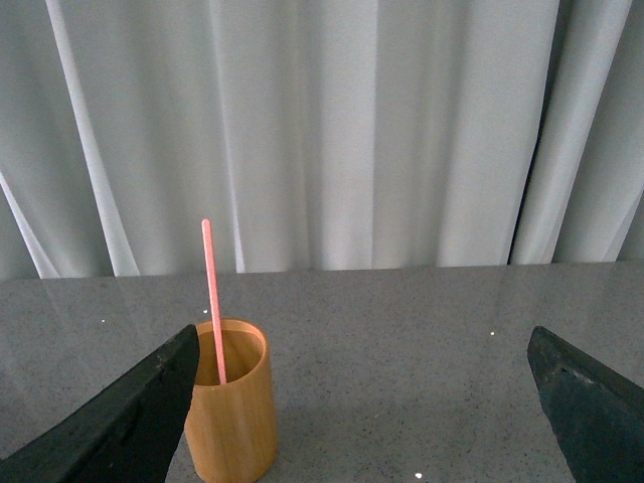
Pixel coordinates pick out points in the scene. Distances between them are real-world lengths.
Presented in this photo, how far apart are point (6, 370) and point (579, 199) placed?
32.71 inches

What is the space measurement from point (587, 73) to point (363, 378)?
47.3 cm

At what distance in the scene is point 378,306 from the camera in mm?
579

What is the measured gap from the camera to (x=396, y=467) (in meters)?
0.37

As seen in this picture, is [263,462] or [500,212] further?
[500,212]

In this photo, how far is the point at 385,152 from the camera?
0.56 metres

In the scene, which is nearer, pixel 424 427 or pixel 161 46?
pixel 424 427

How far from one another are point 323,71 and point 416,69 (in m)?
0.12

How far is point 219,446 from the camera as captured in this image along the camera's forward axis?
0.32 m

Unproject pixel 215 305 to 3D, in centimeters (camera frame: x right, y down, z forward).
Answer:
(-9.3, 5.1, 35.0)

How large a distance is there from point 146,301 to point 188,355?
557 mm

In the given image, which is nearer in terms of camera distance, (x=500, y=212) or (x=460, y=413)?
(x=460, y=413)

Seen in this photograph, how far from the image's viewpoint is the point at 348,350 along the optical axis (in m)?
0.50

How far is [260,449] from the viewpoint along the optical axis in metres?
0.35

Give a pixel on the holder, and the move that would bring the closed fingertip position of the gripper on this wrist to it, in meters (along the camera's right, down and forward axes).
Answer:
(233, 401), offset (-0.075, 0.095, 0.201)

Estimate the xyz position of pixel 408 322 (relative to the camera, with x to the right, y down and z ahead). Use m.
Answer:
(0.117, 0.103, 0.547)

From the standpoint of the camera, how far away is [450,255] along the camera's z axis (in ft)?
2.19

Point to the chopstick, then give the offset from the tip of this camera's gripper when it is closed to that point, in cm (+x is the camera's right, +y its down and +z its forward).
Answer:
(212, 297), offset (-10.3, 2.1, 24.8)

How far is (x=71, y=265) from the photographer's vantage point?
2.131ft
